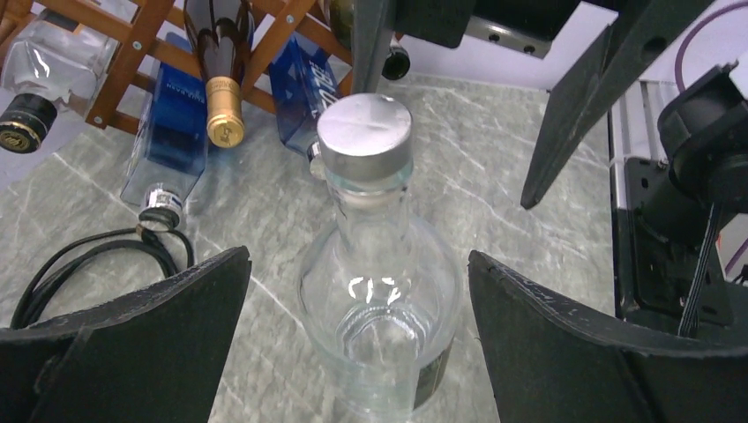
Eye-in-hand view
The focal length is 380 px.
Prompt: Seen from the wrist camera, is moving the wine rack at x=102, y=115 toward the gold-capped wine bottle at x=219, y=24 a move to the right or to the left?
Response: right

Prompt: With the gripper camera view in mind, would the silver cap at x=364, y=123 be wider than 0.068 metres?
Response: No

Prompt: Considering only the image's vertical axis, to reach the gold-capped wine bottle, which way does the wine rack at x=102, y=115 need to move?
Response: up

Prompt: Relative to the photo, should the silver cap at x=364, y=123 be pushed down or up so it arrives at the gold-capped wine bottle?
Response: up

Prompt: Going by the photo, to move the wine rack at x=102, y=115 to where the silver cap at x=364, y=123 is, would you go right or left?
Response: right

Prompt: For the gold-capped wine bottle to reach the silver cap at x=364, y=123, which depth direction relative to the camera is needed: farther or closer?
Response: closer

